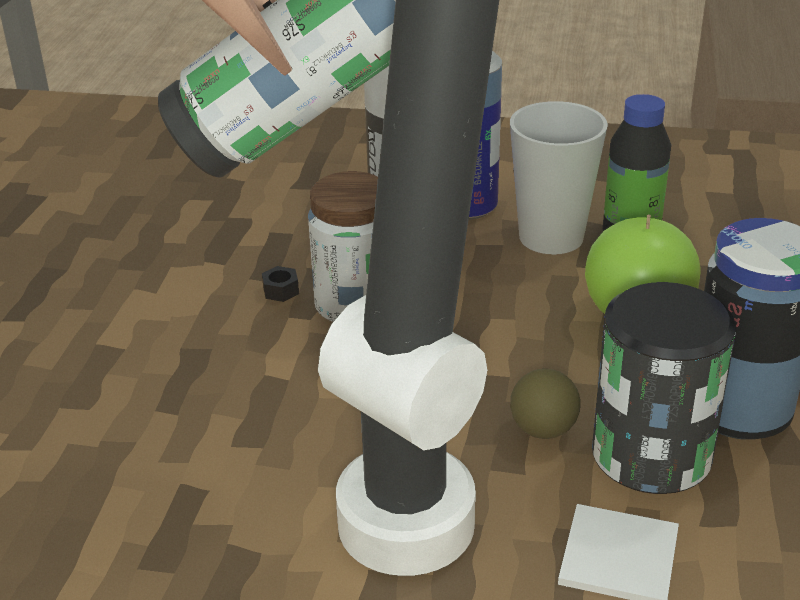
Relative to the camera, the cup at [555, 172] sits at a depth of 34.8 inches.
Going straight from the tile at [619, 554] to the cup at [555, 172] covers 12.6 inches.
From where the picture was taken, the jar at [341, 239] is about 32.0 inches away.
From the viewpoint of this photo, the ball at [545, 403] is 28.7 inches away.
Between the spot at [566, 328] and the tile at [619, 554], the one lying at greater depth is the spot at [566, 328].
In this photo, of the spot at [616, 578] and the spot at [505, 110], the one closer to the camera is the spot at [616, 578].
